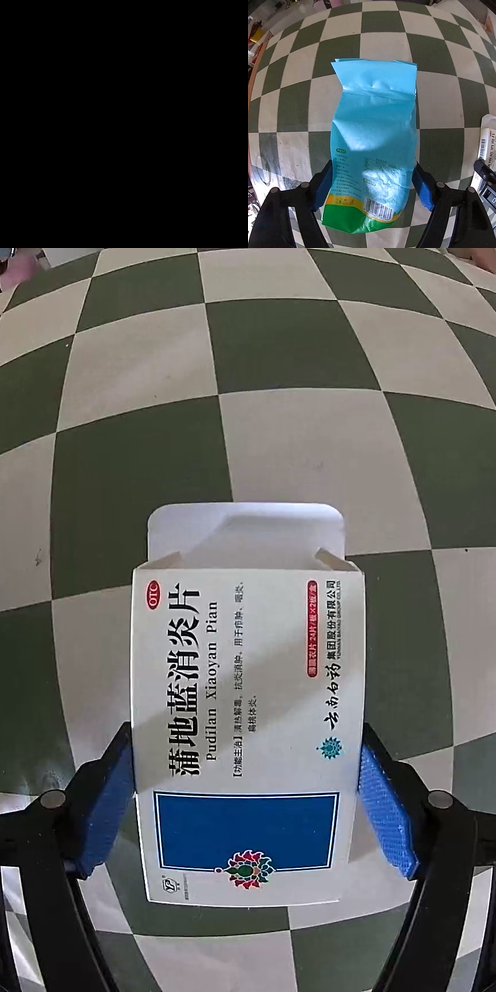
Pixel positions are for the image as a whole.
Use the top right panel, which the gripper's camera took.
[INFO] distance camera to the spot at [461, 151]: 15.1 cm.
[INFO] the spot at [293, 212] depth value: 16.5 cm.
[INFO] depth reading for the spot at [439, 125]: 15.7 cm.
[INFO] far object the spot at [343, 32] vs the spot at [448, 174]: The spot at [343, 32].
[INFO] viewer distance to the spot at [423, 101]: 16.0 cm.
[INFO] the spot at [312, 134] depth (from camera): 17.3 cm.
